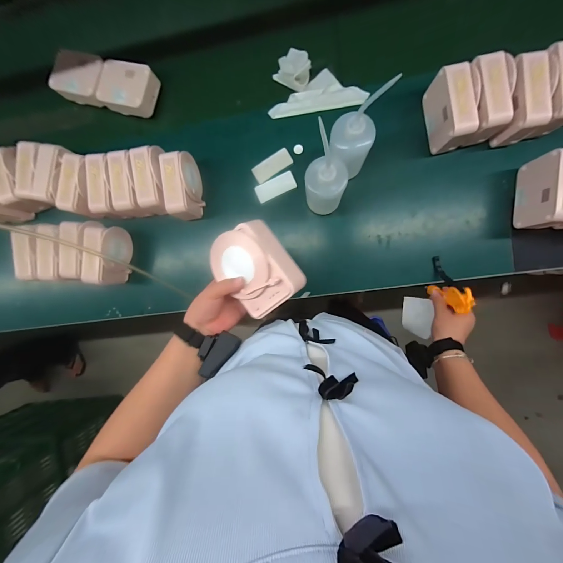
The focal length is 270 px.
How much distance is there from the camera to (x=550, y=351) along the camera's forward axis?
4.028 ft

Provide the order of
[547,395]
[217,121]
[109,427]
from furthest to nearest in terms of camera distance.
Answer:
[547,395] → [217,121] → [109,427]

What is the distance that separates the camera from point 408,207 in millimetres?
580

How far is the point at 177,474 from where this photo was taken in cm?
17.9

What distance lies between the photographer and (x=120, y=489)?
18.4cm

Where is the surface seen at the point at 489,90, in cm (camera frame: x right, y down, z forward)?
(36.4, -33.4, 46.5)

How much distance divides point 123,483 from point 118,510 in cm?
1.4

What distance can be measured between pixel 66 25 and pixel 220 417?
107.9 centimetres

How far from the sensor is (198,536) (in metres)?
0.153

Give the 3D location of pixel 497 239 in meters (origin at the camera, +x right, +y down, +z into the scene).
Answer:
(0.459, -0.089, 0.564)

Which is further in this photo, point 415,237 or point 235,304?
point 415,237

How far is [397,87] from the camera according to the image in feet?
1.872

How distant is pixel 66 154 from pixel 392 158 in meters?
0.708

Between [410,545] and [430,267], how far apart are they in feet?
1.709

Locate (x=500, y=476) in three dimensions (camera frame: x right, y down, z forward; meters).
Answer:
(0.160, 0.142, 0.193)

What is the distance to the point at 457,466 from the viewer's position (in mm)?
189

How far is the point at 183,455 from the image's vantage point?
0.624ft

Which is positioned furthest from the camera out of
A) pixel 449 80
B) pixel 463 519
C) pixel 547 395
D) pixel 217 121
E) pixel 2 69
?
pixel 547 395

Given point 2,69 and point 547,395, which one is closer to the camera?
point 2,69

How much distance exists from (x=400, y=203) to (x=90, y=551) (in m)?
0.660

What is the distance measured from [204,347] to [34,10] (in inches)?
38.43

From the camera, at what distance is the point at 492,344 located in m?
1.403

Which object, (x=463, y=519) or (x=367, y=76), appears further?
(x=367, y=76)
